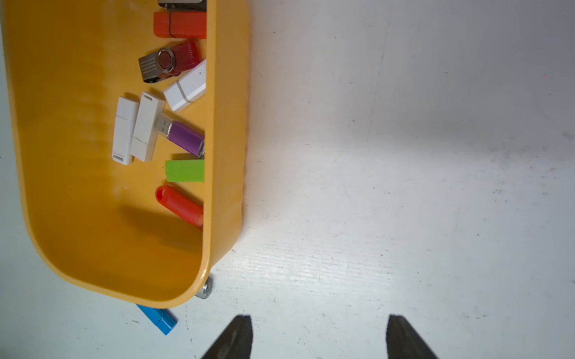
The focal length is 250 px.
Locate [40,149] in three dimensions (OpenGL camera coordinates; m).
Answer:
(-0.192, 0.021, -0.215)

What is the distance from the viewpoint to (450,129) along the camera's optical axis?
164mm

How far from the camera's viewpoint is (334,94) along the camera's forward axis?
0.610ft

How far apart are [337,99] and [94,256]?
9.25 inches

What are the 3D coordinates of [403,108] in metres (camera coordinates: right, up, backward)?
(0.084, 0.047, -0.172)

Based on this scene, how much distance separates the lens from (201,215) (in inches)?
8.97

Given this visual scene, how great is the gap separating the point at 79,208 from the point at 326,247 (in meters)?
0.224

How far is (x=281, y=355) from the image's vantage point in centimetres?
23.0

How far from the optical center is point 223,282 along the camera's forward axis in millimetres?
239

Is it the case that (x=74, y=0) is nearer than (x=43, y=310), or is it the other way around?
(x=74, y=0)

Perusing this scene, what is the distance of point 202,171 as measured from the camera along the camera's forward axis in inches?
8.66

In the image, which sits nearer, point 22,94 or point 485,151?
point 485,151

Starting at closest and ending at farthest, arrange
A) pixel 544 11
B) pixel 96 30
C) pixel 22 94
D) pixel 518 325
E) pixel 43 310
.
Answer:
pixel 544 11 → pixel 518 325 → pixel 22 94 → pixel 96 30 → pixel 43 310

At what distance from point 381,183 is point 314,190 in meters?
0.053

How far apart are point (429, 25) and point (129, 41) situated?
24.3 centimetres

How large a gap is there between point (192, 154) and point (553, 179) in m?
0.273

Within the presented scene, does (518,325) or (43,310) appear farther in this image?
(43,310)

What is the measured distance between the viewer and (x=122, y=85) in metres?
0.243

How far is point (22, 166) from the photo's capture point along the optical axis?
0.208 metres

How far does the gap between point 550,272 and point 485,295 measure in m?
0.044

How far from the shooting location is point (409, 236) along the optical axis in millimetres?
181

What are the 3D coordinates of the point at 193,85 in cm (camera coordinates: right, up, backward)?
(-7.5, 7.0, -21.3)

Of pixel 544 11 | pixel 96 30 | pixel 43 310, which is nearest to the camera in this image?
pixel 544 11
